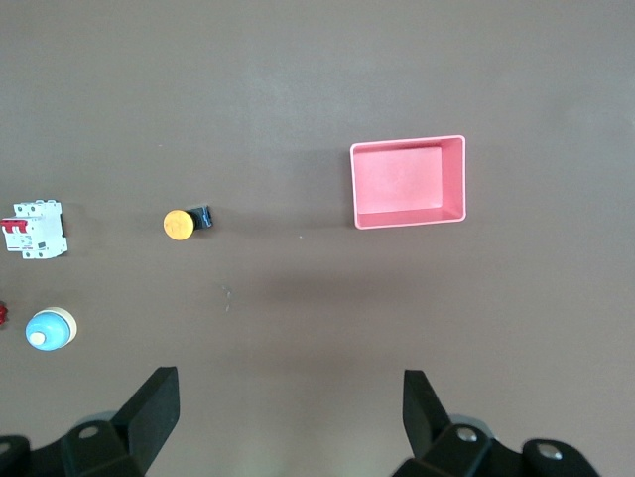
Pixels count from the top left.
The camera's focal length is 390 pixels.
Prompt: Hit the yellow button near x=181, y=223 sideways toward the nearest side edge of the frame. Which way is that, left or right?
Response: left

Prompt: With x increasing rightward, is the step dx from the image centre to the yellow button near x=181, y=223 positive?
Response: no

